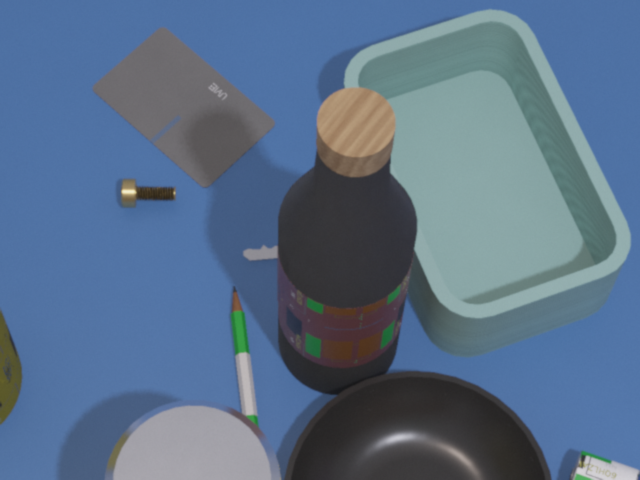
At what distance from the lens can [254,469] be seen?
29.00 inches

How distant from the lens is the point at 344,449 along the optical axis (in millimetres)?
846

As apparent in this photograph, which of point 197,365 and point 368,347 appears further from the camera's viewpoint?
point 197,365

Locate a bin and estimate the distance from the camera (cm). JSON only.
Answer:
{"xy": [494, 184], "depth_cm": 91.2}

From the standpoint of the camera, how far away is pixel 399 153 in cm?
91.8

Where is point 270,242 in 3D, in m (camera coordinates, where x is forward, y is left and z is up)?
(0.899, 0.025, -0.001)

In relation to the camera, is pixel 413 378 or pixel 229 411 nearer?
pixel 229 411

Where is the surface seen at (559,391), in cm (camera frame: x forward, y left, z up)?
(87.0, -11.8, -7.5)

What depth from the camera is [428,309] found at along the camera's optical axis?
0.855m

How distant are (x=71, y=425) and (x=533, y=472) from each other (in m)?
0.224

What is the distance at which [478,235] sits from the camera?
90.0 cm

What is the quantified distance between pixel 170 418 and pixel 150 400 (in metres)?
0.120

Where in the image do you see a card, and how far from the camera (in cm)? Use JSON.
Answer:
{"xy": [184, 107], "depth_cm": 92.9}

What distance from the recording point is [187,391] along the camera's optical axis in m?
0.866

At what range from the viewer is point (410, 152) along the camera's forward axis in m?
0.919

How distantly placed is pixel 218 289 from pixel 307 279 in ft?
0.492

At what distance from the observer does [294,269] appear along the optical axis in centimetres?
74.9

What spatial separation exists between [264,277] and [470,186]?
118 mm

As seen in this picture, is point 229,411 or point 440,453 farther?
point 440,453
